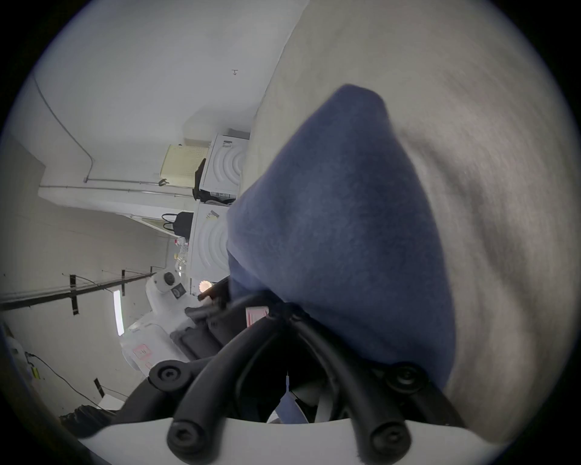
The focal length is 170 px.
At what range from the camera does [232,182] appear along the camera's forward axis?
1.258 m

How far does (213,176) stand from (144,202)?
1.463m

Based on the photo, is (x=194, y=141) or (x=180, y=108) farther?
(x=194, y=141)

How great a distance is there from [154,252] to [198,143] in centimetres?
277.6

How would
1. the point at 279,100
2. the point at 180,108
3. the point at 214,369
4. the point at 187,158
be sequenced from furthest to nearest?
the point at 187,158
the point at 180,108
the point at 279,100
the point at 214,369

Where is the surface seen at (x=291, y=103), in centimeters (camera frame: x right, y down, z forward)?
(0.1, -19.8, 21.5)

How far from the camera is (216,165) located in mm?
1230

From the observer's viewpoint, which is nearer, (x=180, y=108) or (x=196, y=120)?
(x=180, y=108)

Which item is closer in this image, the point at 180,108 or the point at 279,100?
the point at 279,100

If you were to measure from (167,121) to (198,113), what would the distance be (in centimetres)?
36.8

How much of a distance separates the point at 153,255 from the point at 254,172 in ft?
12.360

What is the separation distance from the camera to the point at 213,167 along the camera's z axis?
1220mm

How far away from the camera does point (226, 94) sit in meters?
0.969

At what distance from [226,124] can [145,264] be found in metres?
3.414

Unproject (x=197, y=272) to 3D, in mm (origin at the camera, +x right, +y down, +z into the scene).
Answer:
(-656, 278, 1078)

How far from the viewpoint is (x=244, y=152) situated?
52.37 inches

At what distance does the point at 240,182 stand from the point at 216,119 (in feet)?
2.275

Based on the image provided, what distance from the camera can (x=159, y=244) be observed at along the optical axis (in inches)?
118.90

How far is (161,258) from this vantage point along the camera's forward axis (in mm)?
2993

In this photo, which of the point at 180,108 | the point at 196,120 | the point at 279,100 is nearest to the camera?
the point at 279,100

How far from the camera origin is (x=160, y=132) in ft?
4.118

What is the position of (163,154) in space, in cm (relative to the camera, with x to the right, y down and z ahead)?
(-162.8, -100.5, 165.9)

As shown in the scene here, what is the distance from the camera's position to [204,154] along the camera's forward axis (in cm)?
144.5
